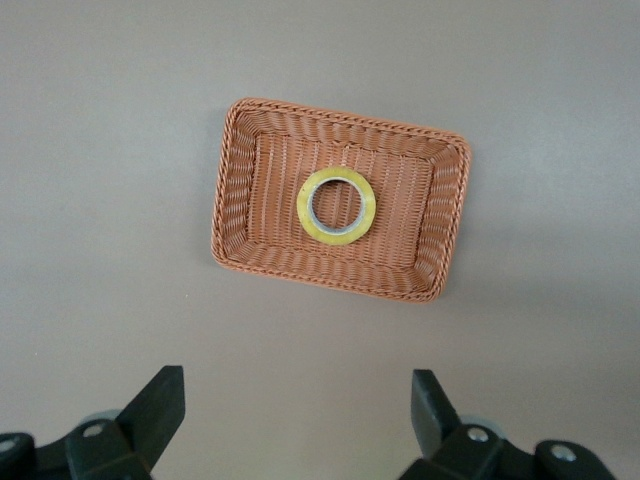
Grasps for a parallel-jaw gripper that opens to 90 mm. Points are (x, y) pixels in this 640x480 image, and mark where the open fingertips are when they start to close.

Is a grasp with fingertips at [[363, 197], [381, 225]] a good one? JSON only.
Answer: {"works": false, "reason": "finger_hits_object"}

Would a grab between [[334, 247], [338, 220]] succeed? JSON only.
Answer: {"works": true}

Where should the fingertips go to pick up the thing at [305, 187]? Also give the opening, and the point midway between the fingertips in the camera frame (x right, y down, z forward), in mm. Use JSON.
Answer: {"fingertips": [[351, 209], [379, 215]], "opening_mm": 43, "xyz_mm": [65, -49, 591]}

